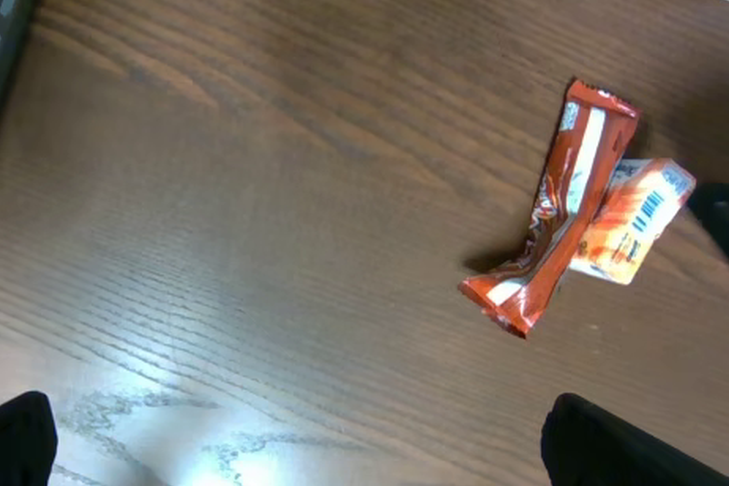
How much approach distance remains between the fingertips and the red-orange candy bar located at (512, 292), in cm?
19.6 cm
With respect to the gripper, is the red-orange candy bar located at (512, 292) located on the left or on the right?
right
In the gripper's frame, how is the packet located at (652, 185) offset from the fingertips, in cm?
20.7 cm right, 2.9 cm down and 21.0 cm forward
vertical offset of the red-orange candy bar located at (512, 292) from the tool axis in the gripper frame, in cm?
9.3 cm down
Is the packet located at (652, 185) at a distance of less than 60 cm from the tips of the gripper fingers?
yes
